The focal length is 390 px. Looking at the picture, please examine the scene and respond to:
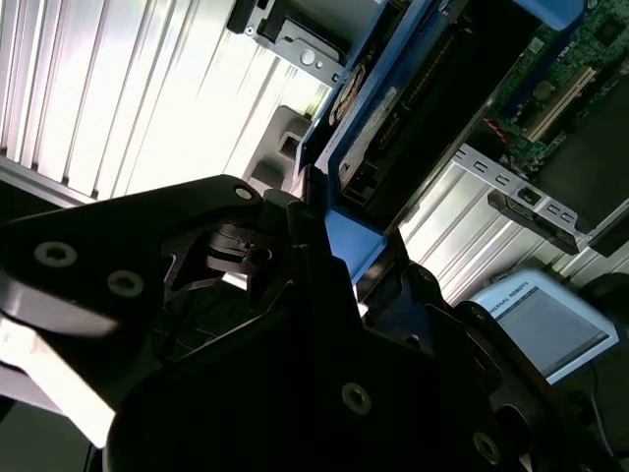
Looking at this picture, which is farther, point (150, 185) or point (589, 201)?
point (150, 185)

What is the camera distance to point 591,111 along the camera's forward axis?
42.0 centimetres

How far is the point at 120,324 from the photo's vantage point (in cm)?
6.4

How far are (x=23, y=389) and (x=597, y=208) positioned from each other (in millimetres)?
407

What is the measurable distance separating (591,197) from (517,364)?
0.323m

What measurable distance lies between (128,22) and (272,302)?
440 millimetres

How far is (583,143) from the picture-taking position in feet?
1.333

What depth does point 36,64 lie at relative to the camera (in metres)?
0.440

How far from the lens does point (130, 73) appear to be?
1.445 ft

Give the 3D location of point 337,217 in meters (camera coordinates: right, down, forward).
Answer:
(0.008, -0.005, 0.128)

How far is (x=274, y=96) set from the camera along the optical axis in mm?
447

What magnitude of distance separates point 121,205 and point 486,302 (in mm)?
551

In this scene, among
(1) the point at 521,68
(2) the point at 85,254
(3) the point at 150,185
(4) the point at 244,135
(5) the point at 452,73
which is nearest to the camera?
(2) the point at 85,254

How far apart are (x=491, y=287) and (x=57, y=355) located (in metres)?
0.557

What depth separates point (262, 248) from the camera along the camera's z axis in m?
0.110

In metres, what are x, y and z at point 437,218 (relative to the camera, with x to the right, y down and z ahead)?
(0.167, -0.020, 0.521)

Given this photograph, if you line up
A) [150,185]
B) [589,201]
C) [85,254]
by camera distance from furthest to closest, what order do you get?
[150,185] > [589,201] > [85,254]

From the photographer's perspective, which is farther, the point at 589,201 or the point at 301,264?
the point at 589,201

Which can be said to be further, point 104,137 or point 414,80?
point 104,137

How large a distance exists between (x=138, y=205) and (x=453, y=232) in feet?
1.642

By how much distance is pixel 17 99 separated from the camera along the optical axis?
1.515ft

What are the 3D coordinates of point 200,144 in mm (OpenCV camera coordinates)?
(-139, -111, 480)

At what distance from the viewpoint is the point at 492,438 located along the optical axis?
2.93 inches
